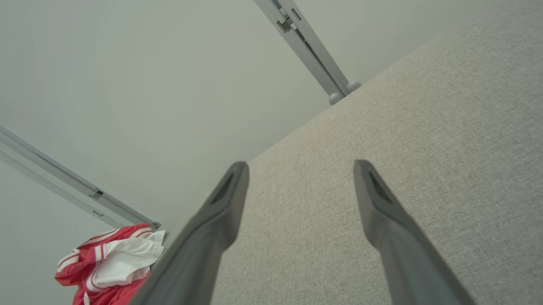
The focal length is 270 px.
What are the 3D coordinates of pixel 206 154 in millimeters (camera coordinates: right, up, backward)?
(-233, -7, -987)

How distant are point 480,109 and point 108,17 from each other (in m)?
0.885

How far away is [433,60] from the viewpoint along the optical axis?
1.120ft

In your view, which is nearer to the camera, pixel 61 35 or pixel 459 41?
pixel 459 41

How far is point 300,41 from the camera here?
728mm

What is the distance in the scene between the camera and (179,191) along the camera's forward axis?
1.111 meters

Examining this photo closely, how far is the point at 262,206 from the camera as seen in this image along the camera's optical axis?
1.255ft

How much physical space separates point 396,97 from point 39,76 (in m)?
1.061

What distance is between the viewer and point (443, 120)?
256 millimetres

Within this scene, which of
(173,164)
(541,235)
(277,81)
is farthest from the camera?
(173,164)

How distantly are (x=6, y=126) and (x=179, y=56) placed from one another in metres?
0.755

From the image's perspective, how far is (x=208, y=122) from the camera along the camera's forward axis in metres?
0.909

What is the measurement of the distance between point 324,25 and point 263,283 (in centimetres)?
64.4

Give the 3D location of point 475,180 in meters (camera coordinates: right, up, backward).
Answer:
(0.161, -0.022, -0.197)

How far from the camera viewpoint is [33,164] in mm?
976

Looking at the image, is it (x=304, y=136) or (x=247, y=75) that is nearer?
(x=304, y=136)

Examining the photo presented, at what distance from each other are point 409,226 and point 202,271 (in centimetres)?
5.9

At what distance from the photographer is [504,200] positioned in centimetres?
17.5

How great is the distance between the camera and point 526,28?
0.259 metres

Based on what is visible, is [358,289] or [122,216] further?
[122,216]

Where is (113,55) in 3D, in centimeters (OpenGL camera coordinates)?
(-46.8, 28.6, -80.6)

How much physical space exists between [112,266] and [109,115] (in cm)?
60.6

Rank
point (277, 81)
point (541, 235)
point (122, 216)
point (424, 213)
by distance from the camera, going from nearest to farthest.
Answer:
1. point (541, 235)
2. point (424, 213)
3. point (277, 81)
4. point (122, 216)
